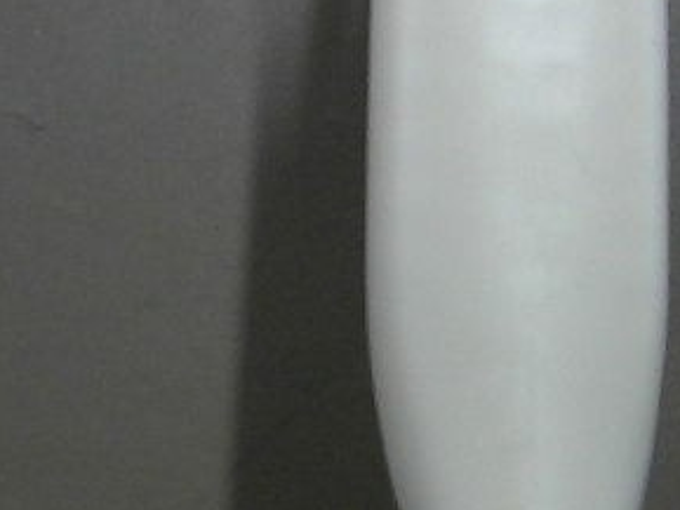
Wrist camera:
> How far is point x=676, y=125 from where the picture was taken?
23.5 cm
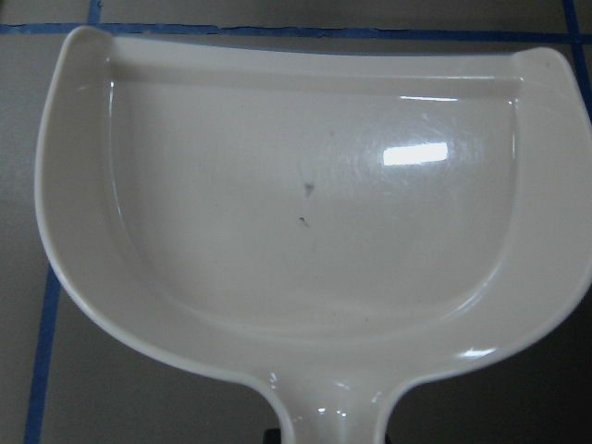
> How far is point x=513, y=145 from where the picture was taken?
24.3 cm
